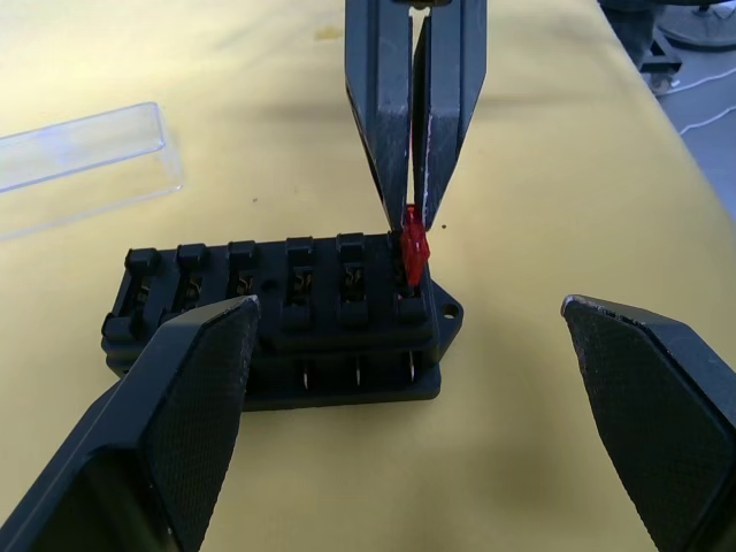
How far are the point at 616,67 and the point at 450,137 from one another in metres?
0.191

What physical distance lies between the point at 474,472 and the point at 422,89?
0.315 feet

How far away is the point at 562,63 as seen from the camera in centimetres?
23.9

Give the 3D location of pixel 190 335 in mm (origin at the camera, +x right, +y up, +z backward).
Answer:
(-28, -10, -72)

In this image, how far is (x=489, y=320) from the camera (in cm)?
14.2

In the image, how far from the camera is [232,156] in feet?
0.655

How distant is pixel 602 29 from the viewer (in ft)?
0.863

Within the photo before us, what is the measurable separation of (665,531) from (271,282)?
0.325 feet

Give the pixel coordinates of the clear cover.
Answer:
(81,162)

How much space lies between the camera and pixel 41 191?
192 millimetres

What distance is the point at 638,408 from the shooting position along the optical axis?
7.4 cm

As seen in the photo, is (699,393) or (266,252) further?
(266,252)

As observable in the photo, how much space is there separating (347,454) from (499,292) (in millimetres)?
69

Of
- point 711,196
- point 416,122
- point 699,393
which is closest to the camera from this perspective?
point 699,393

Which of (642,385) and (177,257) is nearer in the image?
(642,385)

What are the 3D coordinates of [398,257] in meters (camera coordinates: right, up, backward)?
(0.009, 0.005, -0.123)

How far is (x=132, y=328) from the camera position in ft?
0.381

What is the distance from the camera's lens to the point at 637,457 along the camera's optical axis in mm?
75
